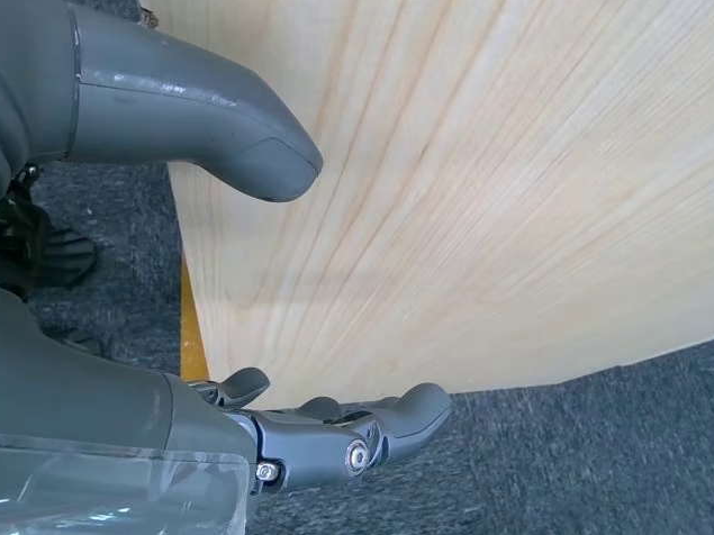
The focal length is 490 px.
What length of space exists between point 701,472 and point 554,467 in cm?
19.6

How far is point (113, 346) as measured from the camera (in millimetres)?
507

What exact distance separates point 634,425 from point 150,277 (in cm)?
62.1

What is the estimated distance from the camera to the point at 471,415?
1.908ft

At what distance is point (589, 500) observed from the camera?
576 mm

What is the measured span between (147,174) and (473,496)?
1.795 ft

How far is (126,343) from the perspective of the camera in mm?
512

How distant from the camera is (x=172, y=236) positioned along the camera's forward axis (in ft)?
1.884

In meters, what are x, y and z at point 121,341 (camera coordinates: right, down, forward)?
(-0.259, 0.081, 0.512)

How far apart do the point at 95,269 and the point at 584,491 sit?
2.044ft

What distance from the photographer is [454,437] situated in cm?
56.7

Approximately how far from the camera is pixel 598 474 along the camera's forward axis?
59.1 cm

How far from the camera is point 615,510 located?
57.9 centimetres

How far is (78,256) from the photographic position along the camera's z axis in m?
0.516

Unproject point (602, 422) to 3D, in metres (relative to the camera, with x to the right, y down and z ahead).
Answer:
(0.302, 0.192, 0.618)

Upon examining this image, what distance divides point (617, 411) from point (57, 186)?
741mm

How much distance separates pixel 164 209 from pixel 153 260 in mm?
69

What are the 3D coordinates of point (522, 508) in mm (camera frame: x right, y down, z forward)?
(185, 273, 554)
